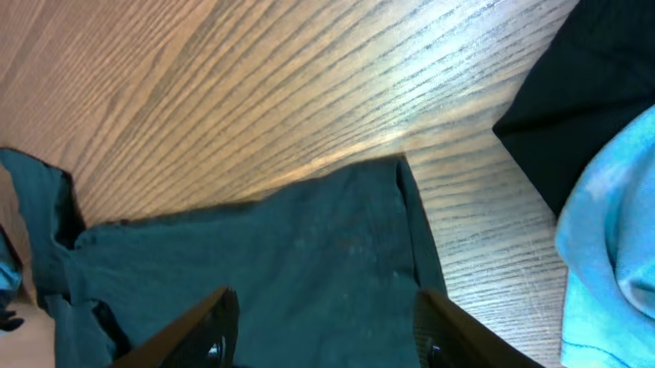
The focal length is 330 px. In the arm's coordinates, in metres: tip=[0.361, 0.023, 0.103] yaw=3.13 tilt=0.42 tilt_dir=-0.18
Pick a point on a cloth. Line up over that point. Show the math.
Cloth: pixel (606, 225)
Going straight down, the gripper lands at: (404, 181)
Gap right in the picture ≈ 0.090 m
Gap up in the picture ≈ -0.001 m
Picture right, in the arm's axes = (cos(yaw), sin(yaw)) = (cos(3.13), sin(3.13)) = (-1.000, 0.012)
Picture up, in the arm's axes = (-sin(yaw), cos(yaw)) = (-0.012, -1.000)
Move = gap right · picture right + gap up · picture up = 0.090 · (-1.000, 0.012) + (-0.001) · (-0.012, -1.000) = (-0.090, 0.002) m
Target = tip + move = (0.361, 0.023) + (-0.090, 0.002) = (0.271, 0.025) m
Distance to move = √((-0.090)² + 0.002²) = 0.090 m
Lined up already (within 0.02 m)? 0.090 ≥ 0.02, so no
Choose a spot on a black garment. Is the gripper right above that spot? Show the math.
Black garment: pixel (587, 90)
Going straight down, the gripper lands at: (404, 181)
Gap right in the picture ≈ 0.072 m
Gap up in the picture ≈ 0.055 m
Picture right, in the arm's axes = (cos(yaw), sin(yaw)) = (cos(3.13), sin(3.13)) = (-1.000, 0.012)
Picture up, in the arm's axes = (-sin(yaw), cos(yaw)) = (-0.012, -1.000)
Move = gap right · picture right + gap up · picture up = 0.072 · (-1.000, 0.012) + 0.055 · (-0.012, -1.000) = (-0.073, -0.054) m
Target = tip + move = (0.361, 0.023) + (-0.073, -0.054) = (0.288, -0.031) m
Distance to move = √((-0.073)² + (-0.054)²) = 0.091 m
Lined up (within 0.02 m)? 0.091 ≥ 0.02, so no
